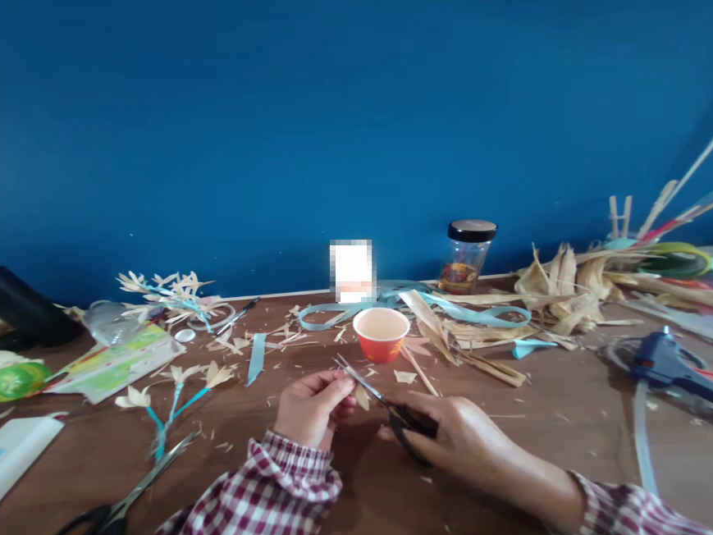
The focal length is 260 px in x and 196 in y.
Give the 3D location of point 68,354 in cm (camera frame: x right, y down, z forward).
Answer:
(-52.1, 21.0, 40.2)

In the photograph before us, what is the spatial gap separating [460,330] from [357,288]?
192 millimetres

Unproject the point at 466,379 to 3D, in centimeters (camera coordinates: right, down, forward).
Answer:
(14.3, 19.8, 35.6)

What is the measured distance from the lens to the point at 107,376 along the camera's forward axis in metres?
0.338

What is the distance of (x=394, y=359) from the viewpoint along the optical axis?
38.3 cm

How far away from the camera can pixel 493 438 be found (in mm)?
229

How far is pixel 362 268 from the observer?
19.23 inches

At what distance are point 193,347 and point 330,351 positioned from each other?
0.235m

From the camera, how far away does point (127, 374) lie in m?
0.341

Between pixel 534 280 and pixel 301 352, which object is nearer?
pixel 301 352

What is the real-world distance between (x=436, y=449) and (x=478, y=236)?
0.366m

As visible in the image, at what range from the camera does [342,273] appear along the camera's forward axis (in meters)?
0.484

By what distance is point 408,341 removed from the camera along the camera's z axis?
41.3cm

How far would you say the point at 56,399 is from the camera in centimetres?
31.2

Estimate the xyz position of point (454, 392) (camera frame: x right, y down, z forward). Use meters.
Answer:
(0.122, 0.211, 0.339)

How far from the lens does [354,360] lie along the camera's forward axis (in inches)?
15.22

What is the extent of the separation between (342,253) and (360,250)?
0.116 ft

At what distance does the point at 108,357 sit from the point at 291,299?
12.82 inches

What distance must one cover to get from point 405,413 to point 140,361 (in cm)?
39.9
